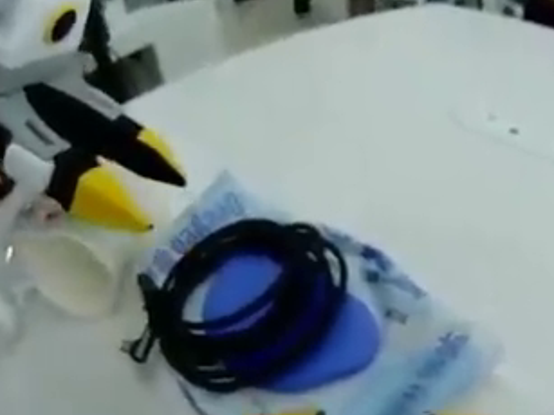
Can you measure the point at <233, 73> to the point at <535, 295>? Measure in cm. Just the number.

52.9

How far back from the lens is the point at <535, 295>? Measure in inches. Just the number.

6.9

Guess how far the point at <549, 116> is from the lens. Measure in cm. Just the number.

32.8

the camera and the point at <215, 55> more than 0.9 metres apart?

yes

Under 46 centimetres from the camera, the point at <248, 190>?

yes

